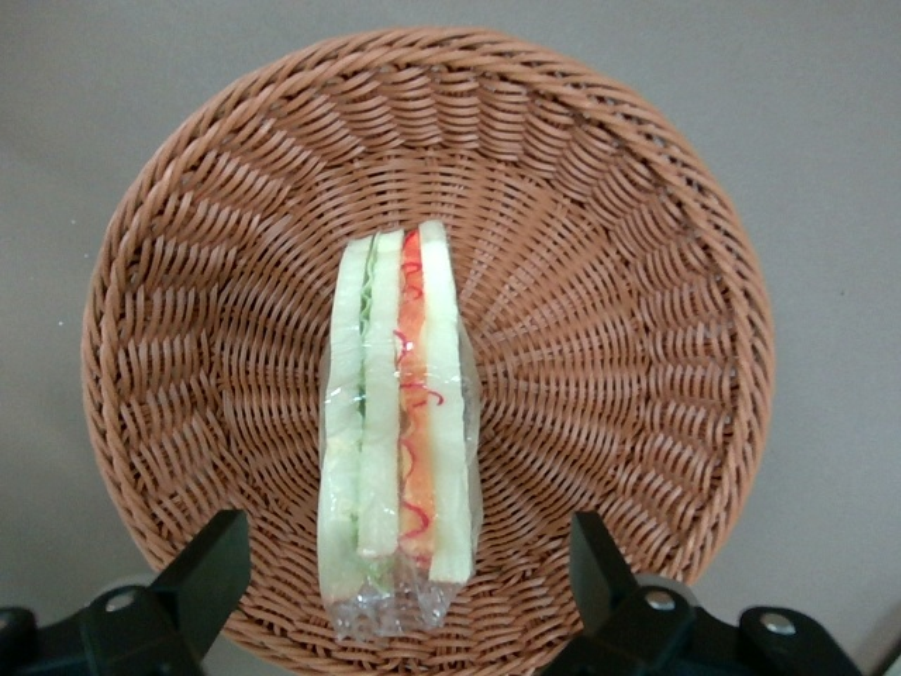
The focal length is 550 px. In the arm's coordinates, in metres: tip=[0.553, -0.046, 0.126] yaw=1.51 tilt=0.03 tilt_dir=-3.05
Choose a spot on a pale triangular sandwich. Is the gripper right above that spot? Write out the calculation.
Pale triangular sandwich: at (396, 452)
Going straight down, the gripper lands at: (415, 511)
Offset right in the picture ~ -0.007 m
Offset up in the picture ~ 0.015 m
Picture right, in the arm's axes = (cos(yaw), sin(yaw)) = (cos(1.51), sin(1.51)) = (0.061, 0.998)
Picture up, in the arm's axes = (-sin(yaw), cos(yaw)) = (-0.998, 0.061)
Move = offset right * picture right + offset up * picture up = -0.007 * (0.061, 0.998) + 0.015 * (-0.998, 0.061) = (-0.015, -0.006) m
Goal = tip + move = (0.553, -0.046) + (-0.015, -0.006) = (0.538, -0.052) m
Distance to move = sqrt((-0.015)**2 + (-0.006)**2) = 0.016 m
Lined up (within 0.02 m)? 0.016 < 0.02, so yes
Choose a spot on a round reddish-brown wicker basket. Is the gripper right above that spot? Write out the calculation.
Round reddish-brown wicker basket: at (620, 354)
Going straight down, the gripper lands at: (415, 511)
Offset right in the picture ~ 0.094 m
Offset up in the picture ~ 0.032 m
Picture right, in the arm's axes = (cos(yaw), sin(yaw)) = (cos(1.51), sin(1.51)) = (0.061, 0.998)
Picture up, in the arm's axes = (-sin(yaw), cos(yaw)) = (-0.998, 0.061)
Move = offset right * picture right + offset up * picture up = 0.094 * (0.061, 0.998) + 0.032 * (-0.998, 0.061) = (-0.026, 0.096) m
Goal = tip + move = (0.553, -0.046) + (-0.026, 0.096) = (0.527, 0.050) m
Distance to move = sqrt((-0.026)**2 + 0.096**2) = 0.099 m
Lined up (within 0.02 m)? 0.099 >= 0.02, so no
